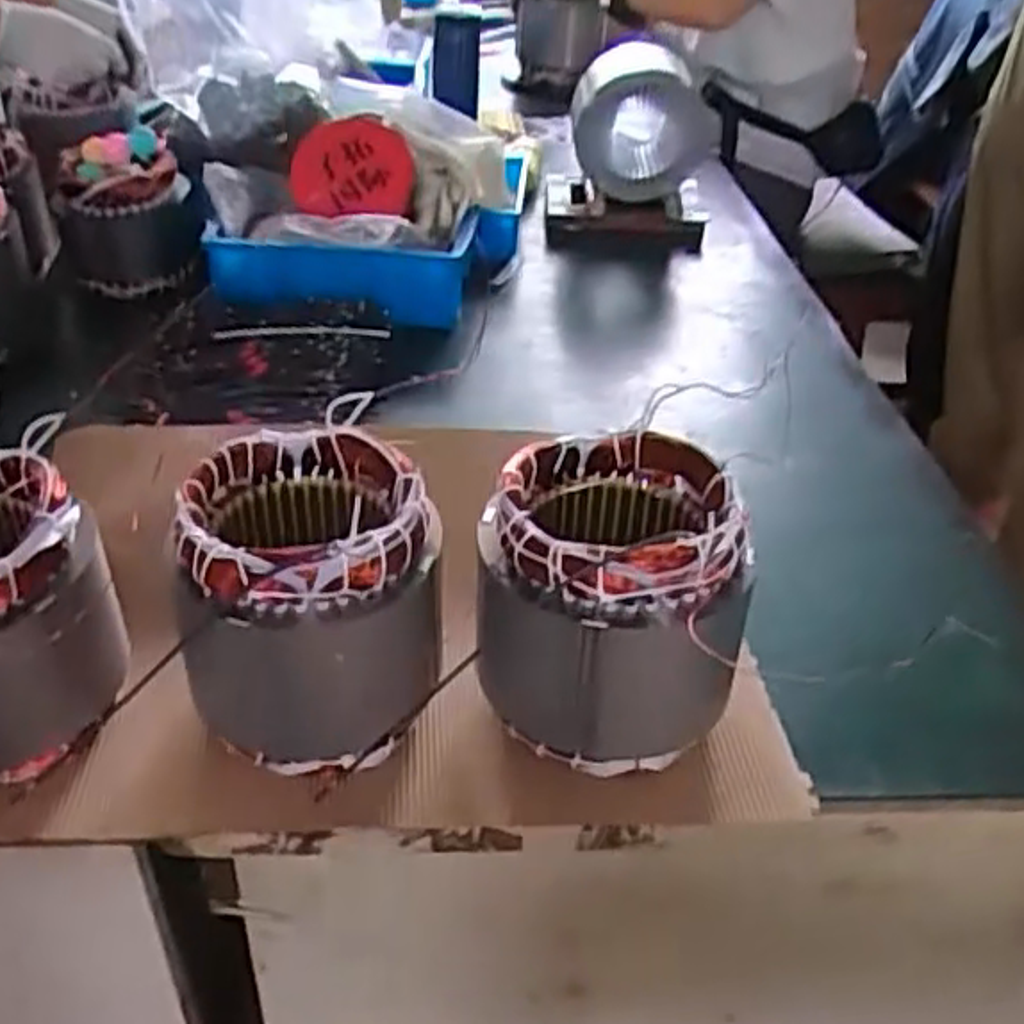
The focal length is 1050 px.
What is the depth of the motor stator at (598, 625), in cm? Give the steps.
Edge pixels: (615, 431), (615, 775)
Physical size ≈ 20.6 cm
Size in pixels = 775 − 431 = 344 px
Depth = focal length × physical size / size in pixels = 1050 × 20.6 / 344 = 62.9 cm
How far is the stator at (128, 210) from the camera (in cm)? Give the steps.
Edge pixels: (135, 125), (135, 297)
Physical size ≈ 19.1 cm
Size in pixels = 297 − 125 = 172 px
Depth = focal length × physical size / size in pixels = 1050 × 19.1 / 172 = 116.6 cm
